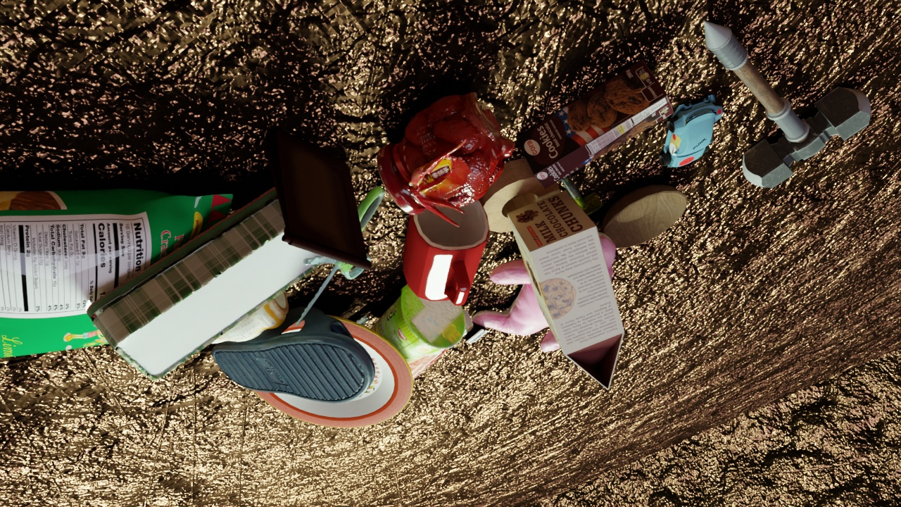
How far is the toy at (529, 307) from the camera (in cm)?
87.3
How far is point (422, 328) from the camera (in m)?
0.794
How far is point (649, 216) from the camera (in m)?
0.816
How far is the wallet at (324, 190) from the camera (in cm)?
55.1
